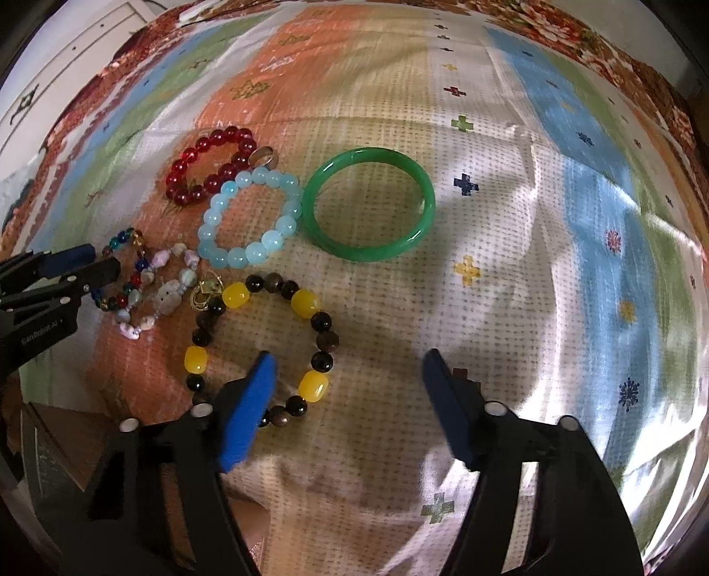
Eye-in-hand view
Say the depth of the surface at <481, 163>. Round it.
About 15 cm

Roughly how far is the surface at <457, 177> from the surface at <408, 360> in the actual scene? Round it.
About 11 cm

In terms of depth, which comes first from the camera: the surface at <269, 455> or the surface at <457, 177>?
The surface at <269, 455>

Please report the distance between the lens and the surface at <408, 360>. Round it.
About 12 cm

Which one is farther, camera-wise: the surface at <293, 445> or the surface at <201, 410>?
The surface at <293, 445>

